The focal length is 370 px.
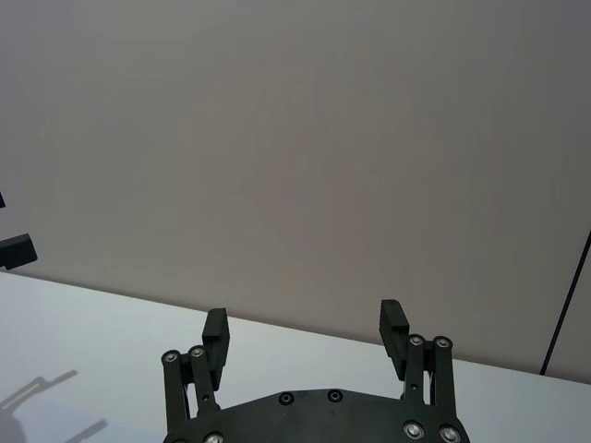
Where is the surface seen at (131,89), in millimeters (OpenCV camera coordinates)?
(-178, -146, 397)

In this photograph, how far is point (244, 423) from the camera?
9.6 centimetres

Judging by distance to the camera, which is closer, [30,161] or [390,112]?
[390,112]

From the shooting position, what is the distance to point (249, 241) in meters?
0.44

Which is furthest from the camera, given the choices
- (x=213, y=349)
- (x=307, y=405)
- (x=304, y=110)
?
(x=304, y=110)

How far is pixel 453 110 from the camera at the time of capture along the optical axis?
323mm

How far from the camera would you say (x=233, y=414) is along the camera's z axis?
3.87 inches

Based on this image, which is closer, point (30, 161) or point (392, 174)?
point (392, 174)

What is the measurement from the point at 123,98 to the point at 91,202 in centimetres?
15.8

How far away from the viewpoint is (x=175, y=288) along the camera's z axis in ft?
1.65

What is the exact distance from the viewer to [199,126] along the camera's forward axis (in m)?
0.40

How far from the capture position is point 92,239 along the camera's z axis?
0.51 m

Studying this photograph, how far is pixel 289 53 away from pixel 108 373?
1.265 ft

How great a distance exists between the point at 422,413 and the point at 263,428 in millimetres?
42

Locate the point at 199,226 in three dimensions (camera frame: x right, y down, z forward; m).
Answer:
(-0.117, 0.006, 0.452)

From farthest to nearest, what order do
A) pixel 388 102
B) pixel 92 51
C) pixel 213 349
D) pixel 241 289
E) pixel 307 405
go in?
pixel 241 289
pixel 92 51
pixel 388 102
pixel 213 349
pixel 307 405

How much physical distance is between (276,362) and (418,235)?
214 millimetres

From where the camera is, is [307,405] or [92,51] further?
[92,51]

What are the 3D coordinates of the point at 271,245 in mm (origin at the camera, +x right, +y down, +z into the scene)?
(-27, 29, 435)

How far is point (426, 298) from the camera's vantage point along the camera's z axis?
1.344 feet

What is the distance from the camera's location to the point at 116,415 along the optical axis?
13.69 inches

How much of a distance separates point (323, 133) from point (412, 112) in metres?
0.09

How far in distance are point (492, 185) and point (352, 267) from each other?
0.17m
